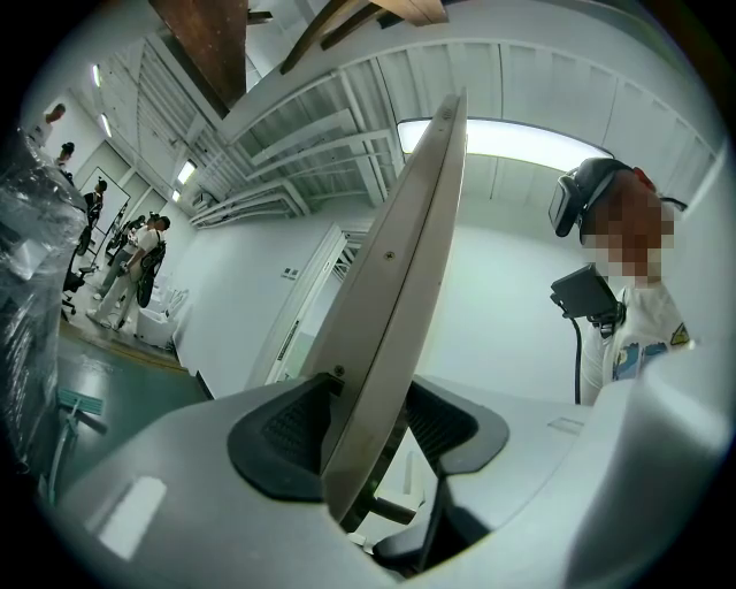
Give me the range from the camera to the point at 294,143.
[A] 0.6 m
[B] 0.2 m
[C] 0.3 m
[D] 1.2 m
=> D
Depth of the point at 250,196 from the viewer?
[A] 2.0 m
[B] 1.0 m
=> A
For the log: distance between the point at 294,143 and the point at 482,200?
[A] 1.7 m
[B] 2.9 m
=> A
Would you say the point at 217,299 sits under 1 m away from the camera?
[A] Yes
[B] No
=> B
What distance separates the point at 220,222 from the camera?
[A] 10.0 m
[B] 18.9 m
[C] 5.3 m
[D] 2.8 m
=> D
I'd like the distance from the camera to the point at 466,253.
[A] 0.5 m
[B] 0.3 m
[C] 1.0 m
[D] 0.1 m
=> C
